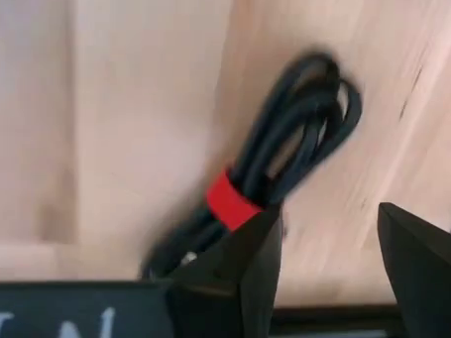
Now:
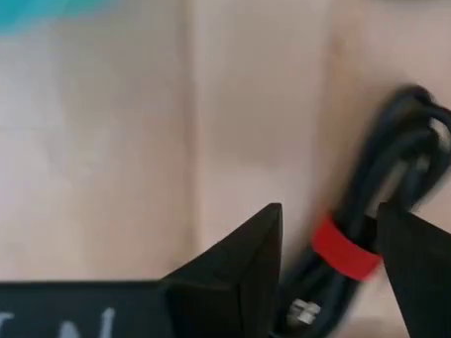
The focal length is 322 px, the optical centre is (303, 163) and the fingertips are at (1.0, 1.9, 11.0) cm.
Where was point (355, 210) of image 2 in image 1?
[250, 169]
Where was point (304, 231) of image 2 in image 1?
[200, 186]
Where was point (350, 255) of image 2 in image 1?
[241, 209]
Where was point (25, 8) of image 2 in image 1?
out of view
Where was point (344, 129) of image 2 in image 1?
[250, 84]
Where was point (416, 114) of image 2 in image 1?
[324, 79]
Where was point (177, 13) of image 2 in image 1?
out of view
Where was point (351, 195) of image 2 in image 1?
[247, 155]
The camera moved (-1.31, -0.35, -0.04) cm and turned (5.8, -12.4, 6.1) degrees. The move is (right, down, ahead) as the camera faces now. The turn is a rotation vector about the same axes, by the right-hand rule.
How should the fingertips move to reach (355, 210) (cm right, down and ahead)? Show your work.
Same point in image 1: (250, 169)
Lens distortion: small
With the camera's turn undone = (250, 169) rotated by (-5.8, 12.4, -6.1) degrees = (323, 203)
Parallax in x = 323 - 355 = -32 px
Pixels from centre = 323 - 303 = 20 px
Depth = (focal length * move right - pixels from centre * move ahead) / parallax = (322 * (-1.31) - 20 * (-0.04)) / (-32) = (-421.82 - (-0.8)) / (-32) = -421.02 / (-32) = 13.2 cm
Right of the camera = (x - centre x) * depth / focal length = (355 - 303) * 13.2 / 322 = 2.1 cm
Down from the camera = (y - centre y) * depth / focal length = (210 - 163) * 13.2 / 322 = 1.9 cm
From the fingertips = (right, down, depth) - fingertips = (2.1, 1.9, 13.2) - (1.0, 1.9, 11.0) = (1.1, 0.0, 2.2) cm
Between the fingers? no
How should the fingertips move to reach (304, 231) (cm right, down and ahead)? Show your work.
Same point in image 1: (200, 186)
Lens distortion: small
With the camera's turn undone = (200, 186) rotated by (-5.8, 12.4, -6.1) degrees = (277, 224)
Parallax in x = 277 - 304 = -27 px
Pixels from centre = 277 - 303 = -26 px
Depth = (focal length * move right - pixels from centre * move ahead) / parallax = (322 * (-1.31) - (-26) * (-0.04)) / (-27) = (-421.82 - 1.04) / (-27) = -422.86 / (-27) = 15.7 cm
Right of the camera = (x - centre x) * depth / focal length = (304 - 303) * 15.7 / 322 = 0.0 cm
Down from the camera = (y - centre y) * depth / focal length = (231 - 163) * 15.7 / 322 = 3.3 cm
From the fingertips = (right, down, depth) - fingertips = (0.0, 3.3, 15.7) - (1.0, 1.9, 11.0) = (-1.0, 1.4, 4.7) cm
Between the fingers? no
